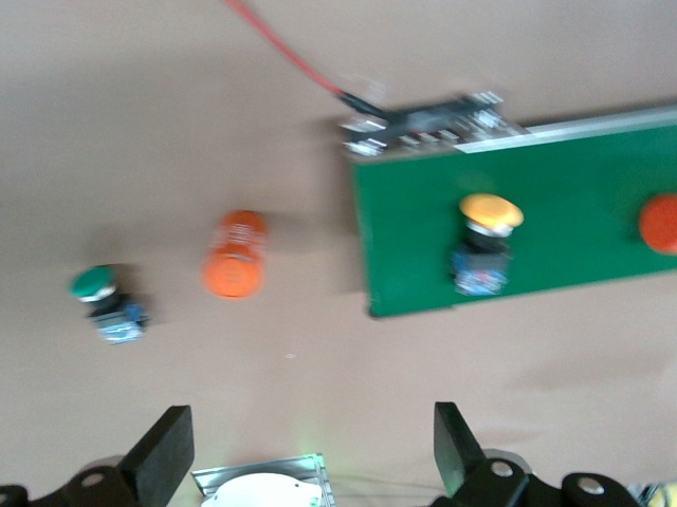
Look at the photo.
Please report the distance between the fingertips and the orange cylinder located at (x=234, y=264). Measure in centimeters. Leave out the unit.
18.4
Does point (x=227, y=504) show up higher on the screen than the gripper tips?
no
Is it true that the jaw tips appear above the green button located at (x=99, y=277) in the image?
no
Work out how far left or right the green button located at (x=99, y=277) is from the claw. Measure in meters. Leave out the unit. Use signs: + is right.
-0.220
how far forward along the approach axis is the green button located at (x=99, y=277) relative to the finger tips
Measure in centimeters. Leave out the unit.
22.5
